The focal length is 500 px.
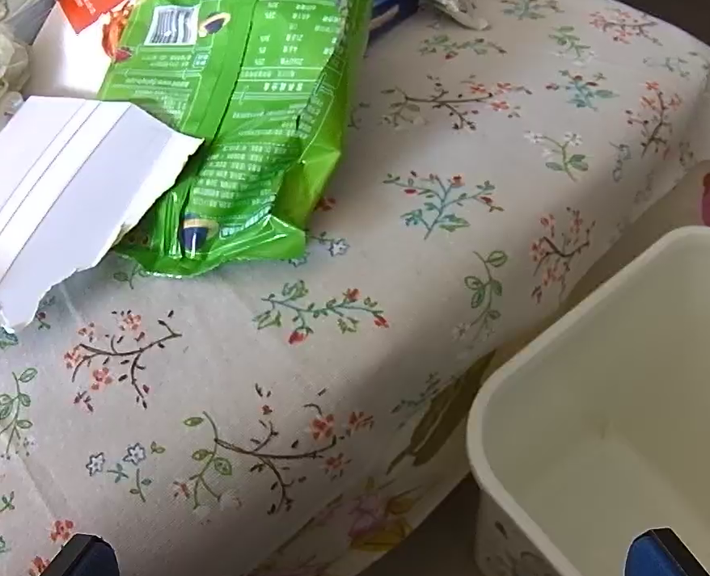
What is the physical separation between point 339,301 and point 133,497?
0.120 m

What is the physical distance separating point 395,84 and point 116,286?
0.691 ft

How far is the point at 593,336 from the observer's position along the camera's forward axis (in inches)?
11.22

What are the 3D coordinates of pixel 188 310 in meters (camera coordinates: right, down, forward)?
(-0.077, 0.009, 0.246)

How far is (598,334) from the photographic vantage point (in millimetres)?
287

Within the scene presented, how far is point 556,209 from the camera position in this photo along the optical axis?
25.8 cm

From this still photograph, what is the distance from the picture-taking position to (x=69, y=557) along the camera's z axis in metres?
0.085

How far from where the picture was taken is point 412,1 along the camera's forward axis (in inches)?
14.18

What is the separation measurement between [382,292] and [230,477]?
0.101 metres

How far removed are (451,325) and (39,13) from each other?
0.442 meters

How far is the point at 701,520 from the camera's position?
0.339 m

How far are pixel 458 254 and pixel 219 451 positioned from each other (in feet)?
0.442

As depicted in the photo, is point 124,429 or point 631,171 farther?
point 631,171

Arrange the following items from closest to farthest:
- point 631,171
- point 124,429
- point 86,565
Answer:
1. point 86,565
2. point 124,429
3. point 631,171

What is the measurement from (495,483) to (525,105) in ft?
0.729

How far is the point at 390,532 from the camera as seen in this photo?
0.961 ft

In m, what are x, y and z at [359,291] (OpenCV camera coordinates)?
(0.002, 0.001, 0.240)

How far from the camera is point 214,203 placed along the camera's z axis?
0.783 feet

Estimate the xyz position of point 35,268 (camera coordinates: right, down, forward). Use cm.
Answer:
(-15.6, -1.3, 23.8)

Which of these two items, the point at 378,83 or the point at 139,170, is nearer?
the point at 139,170

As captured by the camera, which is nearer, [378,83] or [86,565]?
[86,565]

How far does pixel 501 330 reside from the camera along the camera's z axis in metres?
0.246

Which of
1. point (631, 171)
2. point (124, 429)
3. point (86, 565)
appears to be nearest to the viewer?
point (86, 565)
